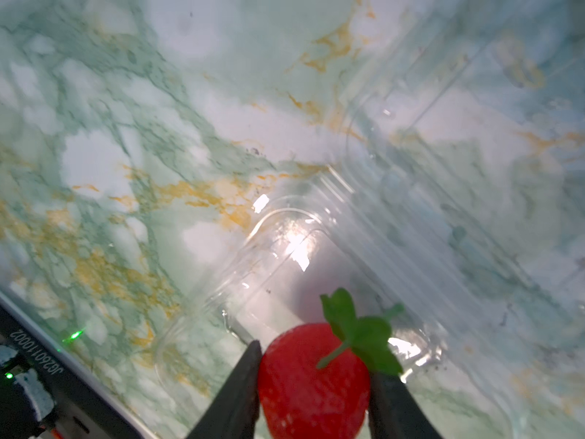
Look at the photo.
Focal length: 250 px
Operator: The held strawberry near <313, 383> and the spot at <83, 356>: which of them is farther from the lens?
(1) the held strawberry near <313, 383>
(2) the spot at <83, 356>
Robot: (2) the spot at <83, 356>
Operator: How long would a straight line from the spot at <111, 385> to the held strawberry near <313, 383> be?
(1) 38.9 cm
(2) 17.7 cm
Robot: (2) 17.7 cm
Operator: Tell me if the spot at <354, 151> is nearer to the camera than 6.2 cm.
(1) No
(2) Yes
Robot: (1) No
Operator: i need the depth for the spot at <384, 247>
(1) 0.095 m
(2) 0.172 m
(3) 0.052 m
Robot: (1) 0.095 m
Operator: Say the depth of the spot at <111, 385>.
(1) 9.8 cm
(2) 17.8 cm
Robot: (2) 17.8 cm
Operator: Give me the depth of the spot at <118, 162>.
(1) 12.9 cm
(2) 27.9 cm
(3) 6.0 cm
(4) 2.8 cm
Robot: (1) 12.9 cm
